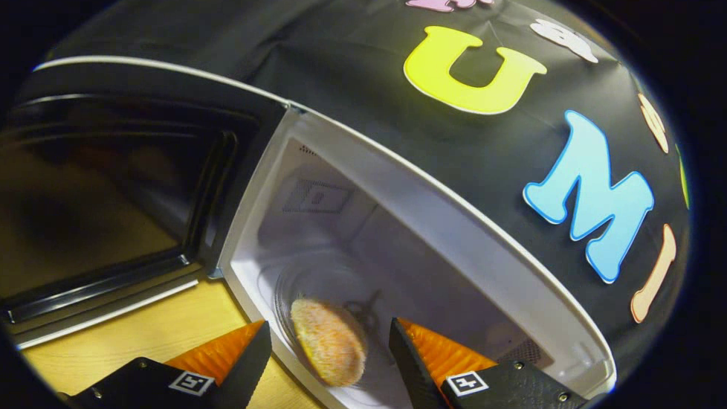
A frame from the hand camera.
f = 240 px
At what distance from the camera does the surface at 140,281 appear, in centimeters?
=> Maybe 13.0 centimeters.
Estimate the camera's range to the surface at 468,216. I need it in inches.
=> I'd estimate 4.5 inches.
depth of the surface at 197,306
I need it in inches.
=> Around 7.6 inches.
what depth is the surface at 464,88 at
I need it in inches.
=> About 17.8 inches.
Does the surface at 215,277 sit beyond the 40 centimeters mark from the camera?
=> No.
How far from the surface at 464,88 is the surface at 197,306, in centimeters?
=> 65.3 centimeters
